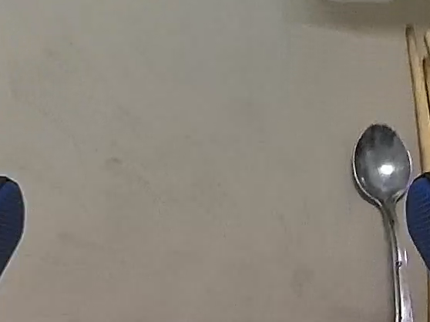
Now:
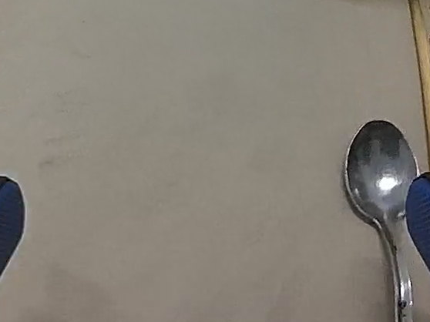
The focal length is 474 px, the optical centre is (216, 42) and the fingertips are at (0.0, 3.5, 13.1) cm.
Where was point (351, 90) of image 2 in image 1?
[356, 105]
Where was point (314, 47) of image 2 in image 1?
[327, 70]
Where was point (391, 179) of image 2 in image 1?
[390, 165]
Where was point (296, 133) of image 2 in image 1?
[313, 139]
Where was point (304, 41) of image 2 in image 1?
[318, 66]
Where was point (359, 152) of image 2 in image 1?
[364, 144]
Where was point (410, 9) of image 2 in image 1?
[406, 39]
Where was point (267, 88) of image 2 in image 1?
[289, 104]
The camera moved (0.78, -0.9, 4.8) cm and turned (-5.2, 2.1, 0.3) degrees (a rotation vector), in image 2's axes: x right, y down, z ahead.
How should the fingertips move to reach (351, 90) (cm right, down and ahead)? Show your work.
In image 1: (356, 105)
Lens distortion: small
Corrected for the turn = (356, 105) rotated by (5.2, -2.1, -0.3) degrees = (337, 61)
Parallax in y = 61 − 90 = -29 px
Pixels from centre = 61 − 42 = 19 px
Depth = (focal length × move down − pixels from centre × move ahead) / parallax = (474 × (-0.9) − 19 × 4.8) / (-29) = (-426.6 − 91.2) / (-29) = -517.8 / (-29) = 17.9 cm
Right of the camera ≈ 5.3 cm
Down from the camera ≈ 1.9 cm
From the fingertips = (right, down, depth) − fingertips = (5.3, 1.9, 17.9) − (0.0, 3.5, 13.1) = (5.3, -1.6, 4.8) cm
Would closing now pinch that exact spot? no
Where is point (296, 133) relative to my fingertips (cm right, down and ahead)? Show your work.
In image 1: (313, 139)
Lens distortion: small
Corrected for the turn = (313, 139) rotated by (5.2, -2.1, -0.3) degrees = (294, 94)
Parallax in y = 94 − 133 = -39 px
Pixels from centre = 94 − 42 = 52 px
Depth = (focal length × move down − pixels from centre × move ahead) / parallax = (474 × (-0.9) − 52 × 4.8) / (-39) = (-426.6 − 249.6) / (-39) = -676.2 / (-39) = 17.3 cm
Right of the camera = (x − centre x) × depth / focal length = (296 − 216) × 17.3 / 474 = 2.9 cm
Down from the camera = (y − centre y) × depth / focal length = (133 − 42) × 17.3 / 474 = 3.3 cm
From the fingertips = (right, down, depth) − fingertips = (2.9, 3.3, 17.3) − (0.0, 3.5, 13.1) = (2.9, -0.2, 4.2) cm
Would closing now pinch that exact spot? no
